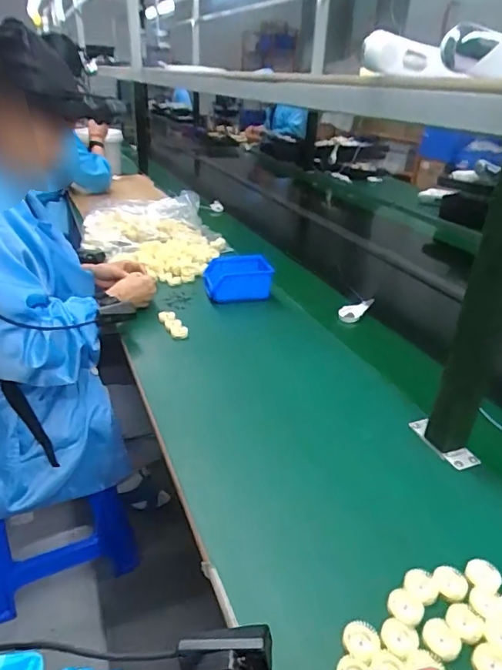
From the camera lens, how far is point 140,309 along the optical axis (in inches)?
38.22

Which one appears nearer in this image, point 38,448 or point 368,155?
point 38,448

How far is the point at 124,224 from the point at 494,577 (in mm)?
1201

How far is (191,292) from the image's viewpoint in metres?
1.086

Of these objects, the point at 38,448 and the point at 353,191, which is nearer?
the point at 38,448

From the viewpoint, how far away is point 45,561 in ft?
3.779

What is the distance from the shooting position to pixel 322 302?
109.6 cm

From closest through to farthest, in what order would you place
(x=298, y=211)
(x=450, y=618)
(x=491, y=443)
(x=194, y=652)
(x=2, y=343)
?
(x=194, y=652), (x=450, y=618), (x=491, y=443), (x=2, y=343), (x=298, y=211)

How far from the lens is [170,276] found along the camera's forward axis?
1.133 meters

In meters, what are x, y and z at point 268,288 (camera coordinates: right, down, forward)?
(0.038, -0.103, 1.047)

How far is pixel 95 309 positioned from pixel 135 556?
80.1cm

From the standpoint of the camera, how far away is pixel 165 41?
2.105 metres

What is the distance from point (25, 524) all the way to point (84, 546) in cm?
34.0

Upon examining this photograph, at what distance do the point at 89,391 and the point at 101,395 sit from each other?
0.026 metres

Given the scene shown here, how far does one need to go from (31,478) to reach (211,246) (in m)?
0.717

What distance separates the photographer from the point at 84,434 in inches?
39.33

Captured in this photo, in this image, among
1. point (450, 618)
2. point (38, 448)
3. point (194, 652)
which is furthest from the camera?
point (38, 448)

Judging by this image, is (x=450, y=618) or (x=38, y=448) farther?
(x=38, y=448)

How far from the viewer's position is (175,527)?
1328mm

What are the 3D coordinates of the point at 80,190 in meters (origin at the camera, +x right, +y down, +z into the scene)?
(-0.673, -0.570, 1.877)

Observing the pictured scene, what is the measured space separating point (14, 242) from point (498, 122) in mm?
722

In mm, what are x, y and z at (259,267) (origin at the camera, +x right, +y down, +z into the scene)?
(18, -147, 1037)

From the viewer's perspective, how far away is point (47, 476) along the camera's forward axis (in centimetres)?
98.5
